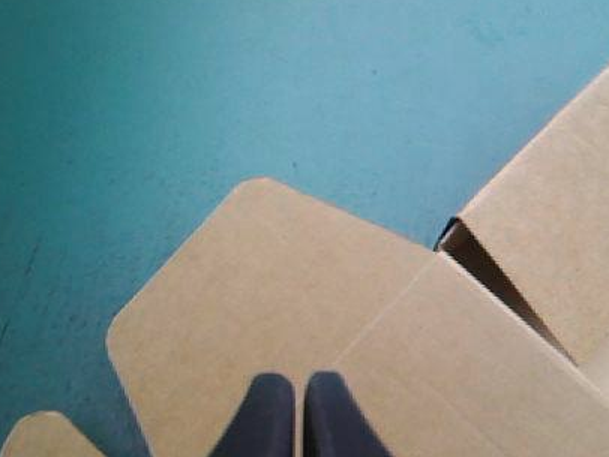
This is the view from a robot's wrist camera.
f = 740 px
<question>Where along the depth axis is point column 482, row 212, counting from the camera?
A. 357 mm
B. 1437 mm
C. 717 mm</question>
<answer>A</answer>
<question>How much more distant than point column 3, row 376 is point column 15, row 59?
A. 120 mm
B. 85 mm</question>
<answer>B</answer>
<question>How far is point column 138, row 35 away from point column 482, row 212?
A. 150 mm
B. 42 mm
C. 285 mm
D. 79 mm</question>
<answer>C</answer>
<question>Going by depth from the camera, is point column 138, row 35 the nearer one relative to point column 113, row 316?
A. Yes
B. No</question>
<answer>B</answer>
<question>What is the depth value of point column 24, row 131?
A. 482 mm
B. 310 mm</question>
<answer>A</answer>
